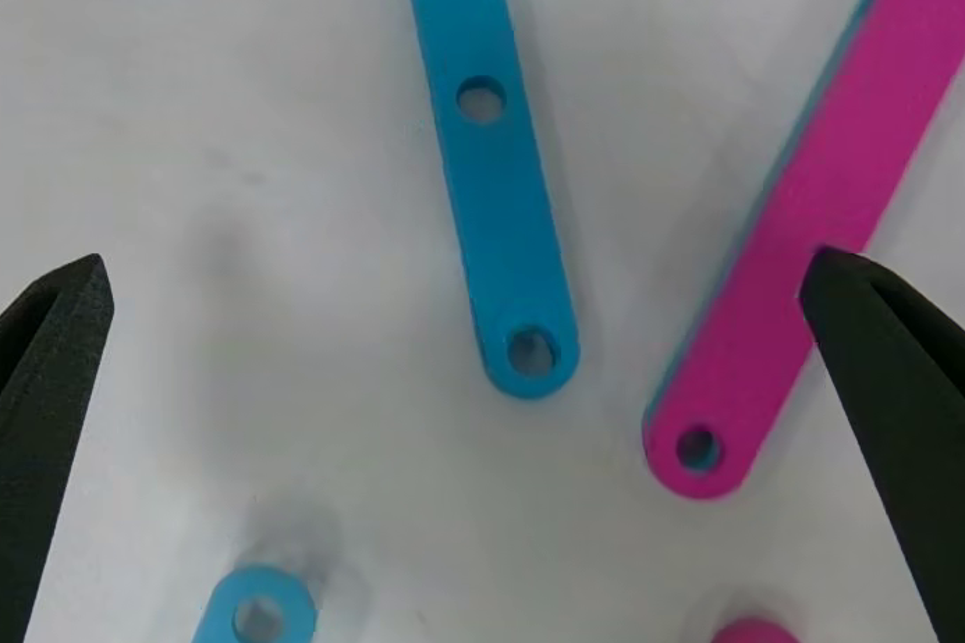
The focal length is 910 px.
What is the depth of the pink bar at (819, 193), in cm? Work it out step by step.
Actual size ≈ 2.0 cm
Opposite edges: (782, 173), (876, 223)
Apparent size = sqrt((876 - 782)^2 + (223 - 173)^2) = 106 px
Distance = focal length * actual size / apparent size = 910 * 2.0 / 106 = 17.2 cm
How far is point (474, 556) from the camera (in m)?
0.176
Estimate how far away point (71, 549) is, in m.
0.175
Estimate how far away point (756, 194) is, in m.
0.183
